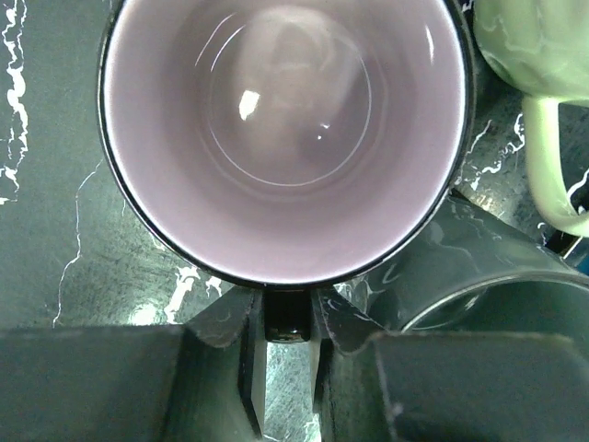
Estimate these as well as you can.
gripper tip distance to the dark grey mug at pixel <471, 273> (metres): 0.069
